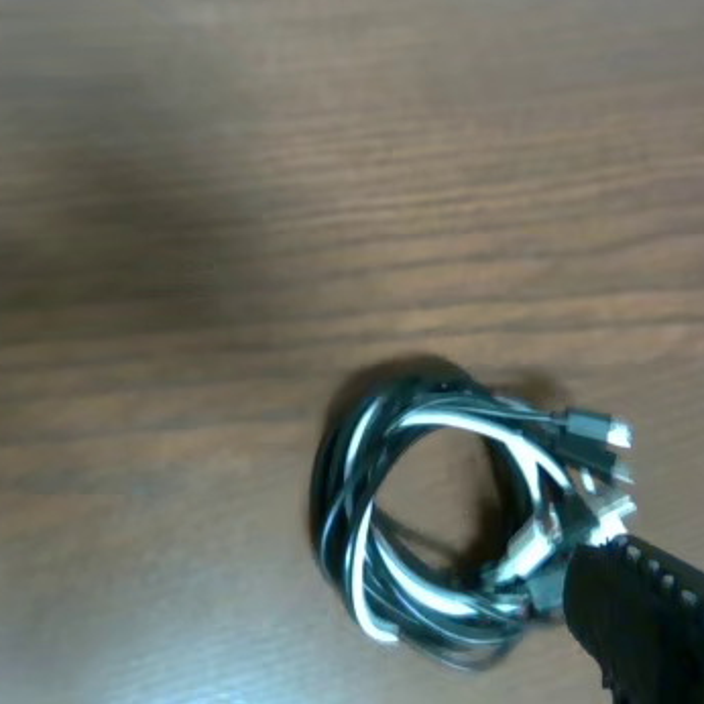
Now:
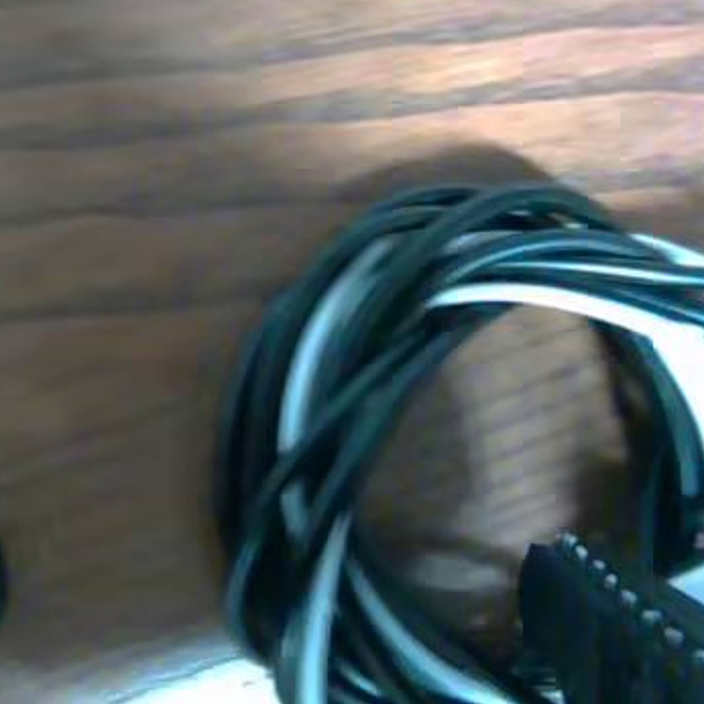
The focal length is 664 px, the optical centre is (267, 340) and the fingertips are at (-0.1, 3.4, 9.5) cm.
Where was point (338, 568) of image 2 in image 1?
[368, 525]
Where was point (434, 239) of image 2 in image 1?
[406, 395]
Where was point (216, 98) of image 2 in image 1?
[308, 332]
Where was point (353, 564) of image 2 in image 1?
[374, 525]
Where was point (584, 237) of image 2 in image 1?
[472, 396]
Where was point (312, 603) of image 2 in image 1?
[356, 540]
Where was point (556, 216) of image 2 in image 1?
[459, 387]
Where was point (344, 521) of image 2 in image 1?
[370, 505]
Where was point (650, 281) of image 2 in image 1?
[501, 417]
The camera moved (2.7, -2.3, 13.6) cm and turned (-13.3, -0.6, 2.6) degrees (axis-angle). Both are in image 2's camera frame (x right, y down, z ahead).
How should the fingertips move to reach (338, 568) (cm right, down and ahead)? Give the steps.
In image 1: (368, 525)
Lens distortion: small
With the camera's turn undone = (368, 525) rotated by (13.3, 0.6, -2.6) degrees = (376, 362)
Disparity in y = 362 − 568 = -206 px
Pixels from centre = 362 − 340 = 22 px
Depth = (focal length × move down − pixels from centre × move ahead) / disparity = (664 × (-2.3) − 22 × 13.6) / (-206) = (-1527.2 − 299.2) / (-206) = -1826.4 / (-206) = 8.9 cm
Right of the camera = (x − centre x) × depth / focal length = (338 − 267) × 8.9 / 664 = 1.0 cm
Down from the camera = (y − centre y) × depth / focal length = (568 − 340) × 8.9 / 664 = 3.1 cm
Offset = (right, down, depth) − fingertips = (1.0, 3.1, 8.9) − (-0.1, 3.4, 9.5) = (1.1, -0.3, -0.6) cm
Would closing now pinch that exact spot? yes
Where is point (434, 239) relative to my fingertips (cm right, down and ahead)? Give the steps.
In image 1: (406, 395)
Lens distortion: small
With the camera's turn undone = (406, 395) rotated by (13.3, 0.6, -2.6) degrees = (413, 233)
Disparity in x = 413 − 434 = -21 px
Pixels from centre = 413 − 267 = 146 px
Depth = (focal length × move right − pixels from centre × move ahead) / disparity = (664 × 2.7 − 146 × 13.6) / (-21) = (1792.8 − 1985.6) / (-21) = -192.8 / (-21) = 9.2 cm
Right of the camera = (x − centre x) × depth / focal length = (434 − 267) × 9.2 / 664 = 2.3 cm
Down from the camera = (y − centre y) × depth / focal length = (239 − 340) × 9.2 / 664 = -1.4 cm
Offset = (right, down, depth) − fingertips = (2.3, -1.4, 9.2) − (-0.1, 3.4, 9.5) = (2.4, -4.8, -0.3) cm
Would closing now pinch that exact spot? no
